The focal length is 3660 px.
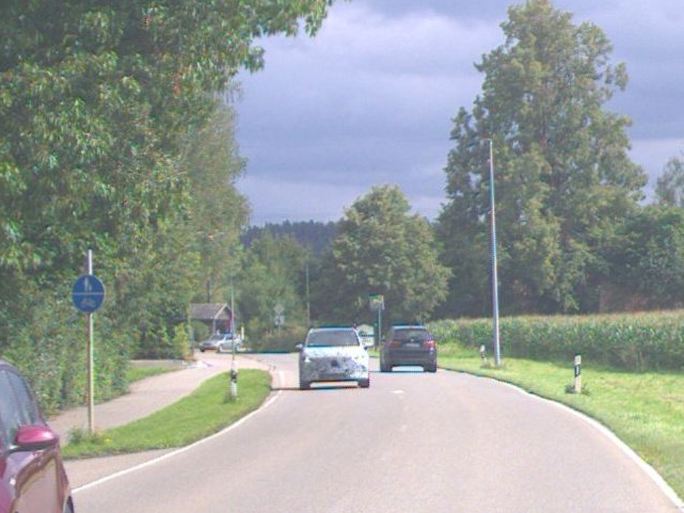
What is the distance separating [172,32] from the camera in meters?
61.4

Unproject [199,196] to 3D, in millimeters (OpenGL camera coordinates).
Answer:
(-2519, 1048, -65075)

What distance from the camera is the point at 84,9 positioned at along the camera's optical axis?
64.5 m

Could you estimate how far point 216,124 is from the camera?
67.3m

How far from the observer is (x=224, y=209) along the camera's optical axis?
75925 mm

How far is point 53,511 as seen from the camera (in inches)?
795

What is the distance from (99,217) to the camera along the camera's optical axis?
69.9 metres

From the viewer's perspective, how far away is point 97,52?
60500 millimetres

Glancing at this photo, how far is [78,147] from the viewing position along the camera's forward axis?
192 feet

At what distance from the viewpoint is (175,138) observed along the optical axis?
64225 millimetres
